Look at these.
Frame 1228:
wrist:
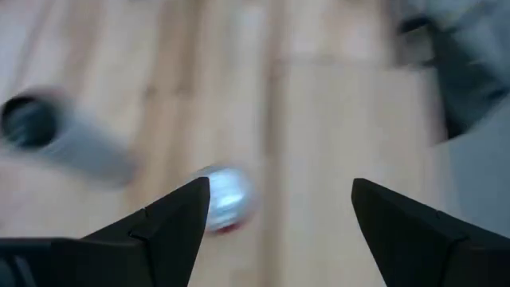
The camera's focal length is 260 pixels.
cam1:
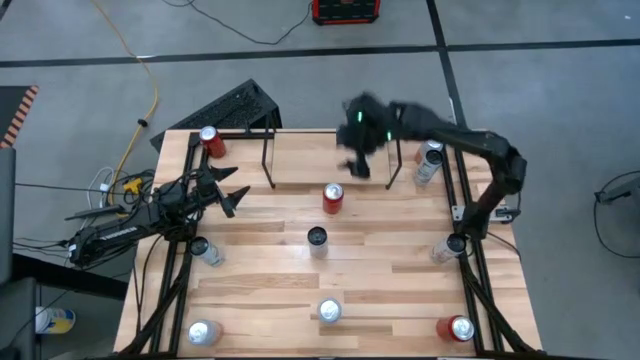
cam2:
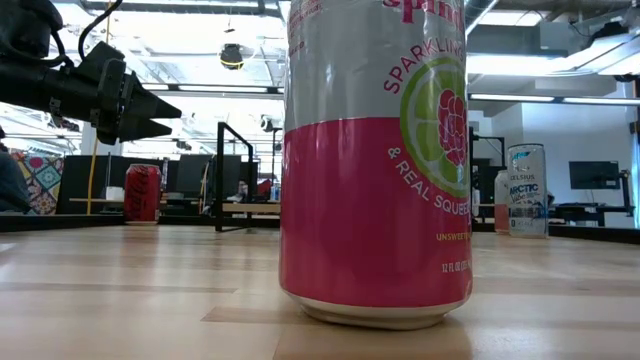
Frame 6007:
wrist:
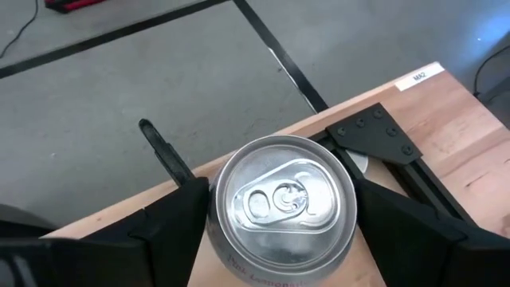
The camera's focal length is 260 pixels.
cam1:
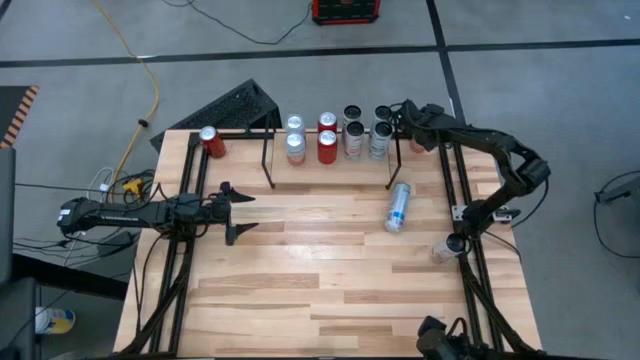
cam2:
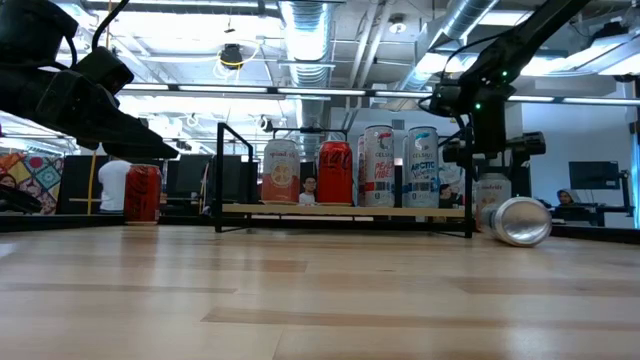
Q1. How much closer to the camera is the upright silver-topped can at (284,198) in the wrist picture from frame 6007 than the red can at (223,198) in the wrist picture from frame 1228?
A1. 0.115 m

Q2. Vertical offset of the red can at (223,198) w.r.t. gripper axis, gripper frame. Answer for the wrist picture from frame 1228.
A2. 0.061 m down

